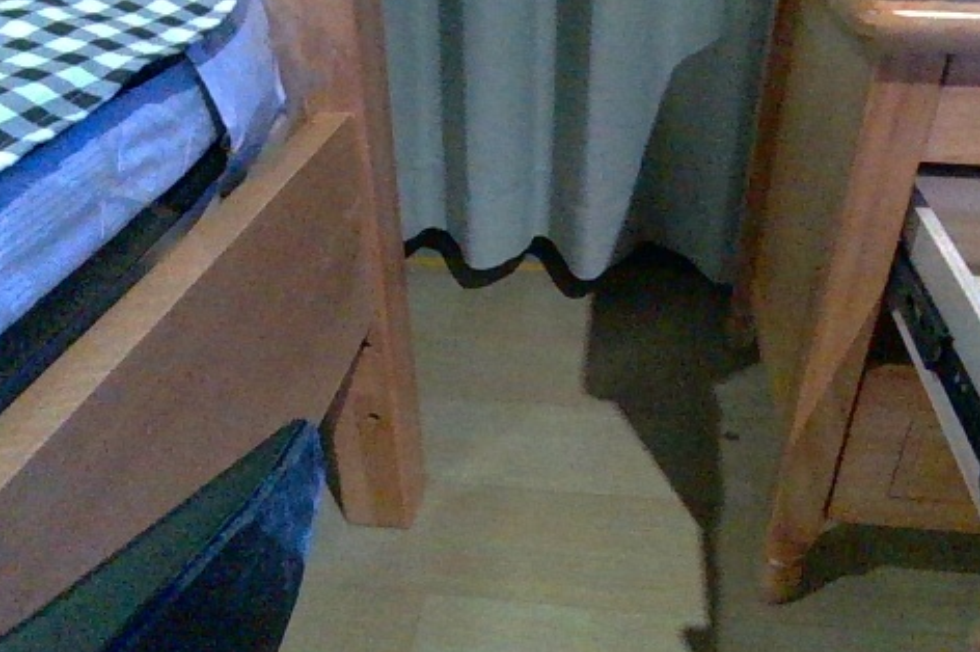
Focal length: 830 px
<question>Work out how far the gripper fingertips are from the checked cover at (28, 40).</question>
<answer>32.8 cm</answer>
